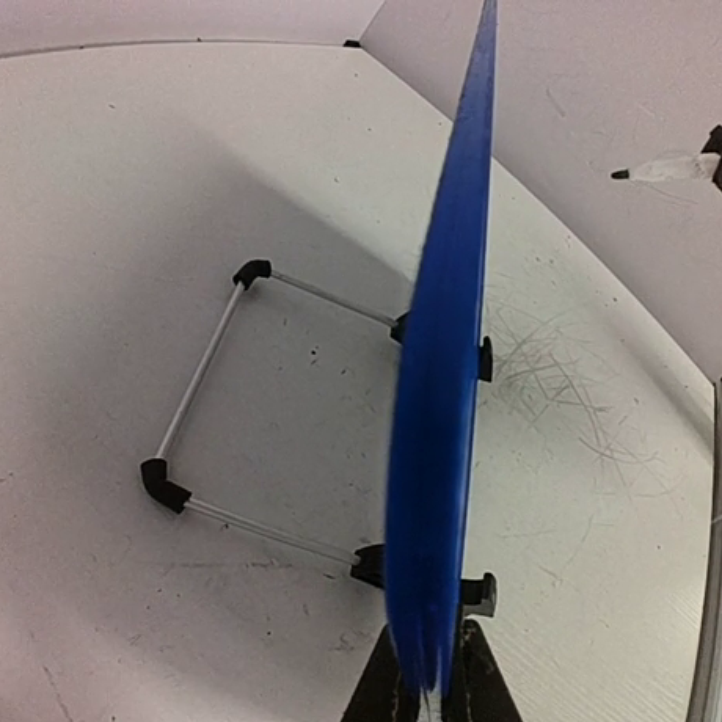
[request] tool tip to the blue strip at (437, 388), distance please
Answer in cm. No need to be exact.
[reply] About 6 centimeters from the blue strip at (437, 388).
